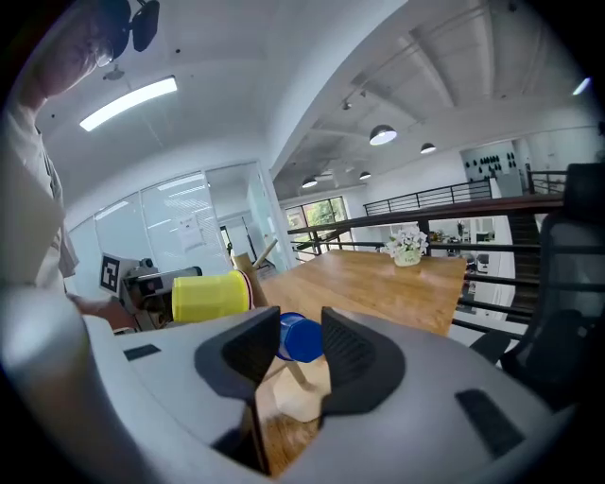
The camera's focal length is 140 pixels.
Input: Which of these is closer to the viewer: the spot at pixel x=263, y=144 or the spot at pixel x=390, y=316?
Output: spot at pixel x=390, y=316
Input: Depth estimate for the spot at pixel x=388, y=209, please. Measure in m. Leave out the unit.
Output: 7.02
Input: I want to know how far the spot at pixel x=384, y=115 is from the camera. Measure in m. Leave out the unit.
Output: 3.34
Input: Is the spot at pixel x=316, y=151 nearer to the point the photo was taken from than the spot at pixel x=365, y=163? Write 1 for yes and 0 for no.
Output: 1
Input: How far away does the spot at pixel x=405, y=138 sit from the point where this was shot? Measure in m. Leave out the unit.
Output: 4.51
